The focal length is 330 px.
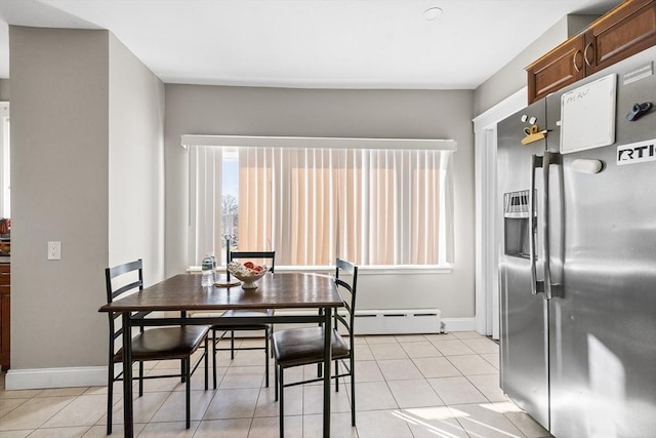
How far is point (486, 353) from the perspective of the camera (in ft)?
10.2

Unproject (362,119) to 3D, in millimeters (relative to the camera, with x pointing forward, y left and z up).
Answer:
(3629, -378, 1093)

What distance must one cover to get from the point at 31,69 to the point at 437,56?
326 centimetres

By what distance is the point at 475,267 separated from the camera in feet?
12.1

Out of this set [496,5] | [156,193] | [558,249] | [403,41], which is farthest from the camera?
[156,193]

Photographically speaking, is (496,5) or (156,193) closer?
(496,5)

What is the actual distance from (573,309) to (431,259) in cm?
200

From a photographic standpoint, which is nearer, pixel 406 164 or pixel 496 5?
pixel 496 5

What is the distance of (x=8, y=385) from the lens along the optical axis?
245cm

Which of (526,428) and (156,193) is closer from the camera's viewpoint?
(526,428)

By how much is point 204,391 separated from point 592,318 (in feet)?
8.08

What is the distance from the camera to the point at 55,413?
217cm

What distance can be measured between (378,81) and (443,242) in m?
1.89

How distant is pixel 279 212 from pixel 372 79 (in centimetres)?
169

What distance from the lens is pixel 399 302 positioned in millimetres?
3619

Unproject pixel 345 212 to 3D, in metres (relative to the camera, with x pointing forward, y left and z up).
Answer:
(3.62, -0.20, 0.07)

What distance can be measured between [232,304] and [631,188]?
6.27 ft

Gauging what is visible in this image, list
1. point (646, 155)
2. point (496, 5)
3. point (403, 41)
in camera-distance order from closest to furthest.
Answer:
point (646, 155) → point (496, 5) → point (403, 41)

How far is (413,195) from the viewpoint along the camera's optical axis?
3.65m

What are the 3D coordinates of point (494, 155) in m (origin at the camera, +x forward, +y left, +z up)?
(3.53, -1.78, 0.68)

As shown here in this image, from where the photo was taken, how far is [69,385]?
98.7 inches

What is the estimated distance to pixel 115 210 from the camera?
2.63 meters

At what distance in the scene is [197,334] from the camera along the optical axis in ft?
7.13
